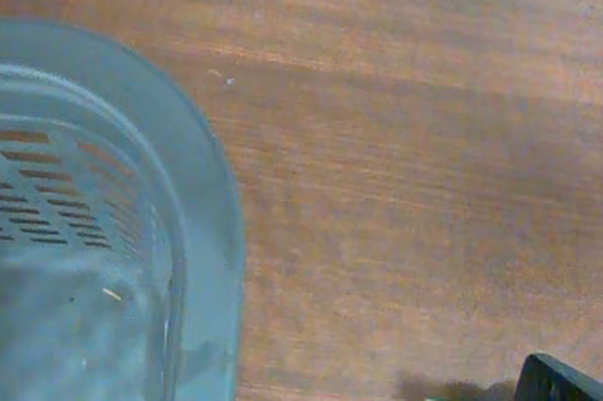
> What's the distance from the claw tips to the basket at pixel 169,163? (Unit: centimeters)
8.7 centimetres.
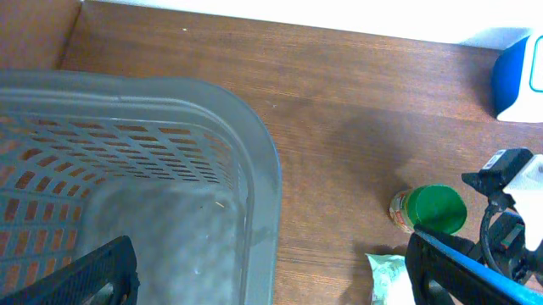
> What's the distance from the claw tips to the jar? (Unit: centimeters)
33.0 centimetres.
